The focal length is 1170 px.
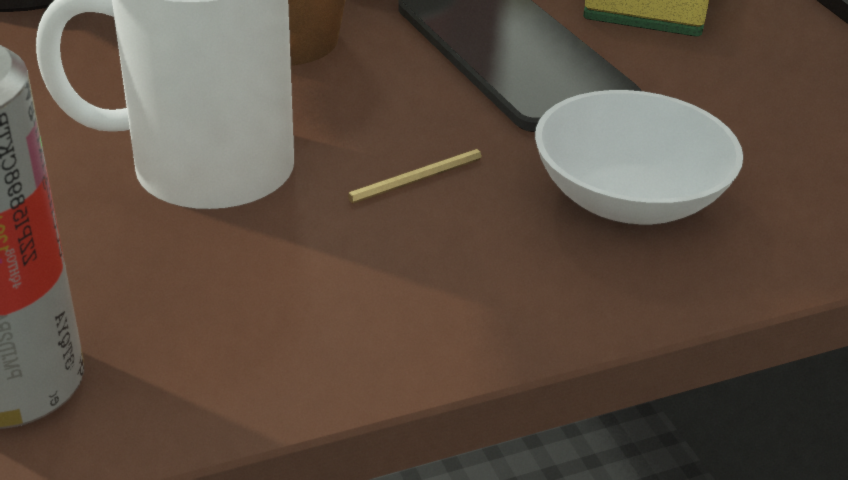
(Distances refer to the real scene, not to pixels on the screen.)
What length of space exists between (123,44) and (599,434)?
110.6 centimetres

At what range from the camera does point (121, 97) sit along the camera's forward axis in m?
0.61

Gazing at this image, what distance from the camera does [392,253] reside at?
0.51 metres

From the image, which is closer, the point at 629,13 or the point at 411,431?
the point at 411,431

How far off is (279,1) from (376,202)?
102 mm

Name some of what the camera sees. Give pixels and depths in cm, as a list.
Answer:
- bowl (637, 155): 57.0 cm
- mug (191, 94): 49.5 cm

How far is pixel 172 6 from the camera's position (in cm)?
47.1

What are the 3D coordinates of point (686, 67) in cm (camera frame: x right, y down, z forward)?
(14.6, -9.6, 65.2)

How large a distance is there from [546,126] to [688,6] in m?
0.18

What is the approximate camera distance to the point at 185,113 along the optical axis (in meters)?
0.50

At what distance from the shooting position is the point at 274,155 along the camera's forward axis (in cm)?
53.4

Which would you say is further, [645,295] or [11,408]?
[645,295]

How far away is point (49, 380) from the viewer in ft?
1.36

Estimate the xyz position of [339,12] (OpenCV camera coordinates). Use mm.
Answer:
(-46, -124, 638)

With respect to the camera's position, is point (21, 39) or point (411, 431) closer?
point (411, 431)

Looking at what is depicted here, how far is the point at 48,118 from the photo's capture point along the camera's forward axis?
587mm

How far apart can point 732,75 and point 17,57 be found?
408 millimetres

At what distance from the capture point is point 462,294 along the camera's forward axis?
49.0 centimetres
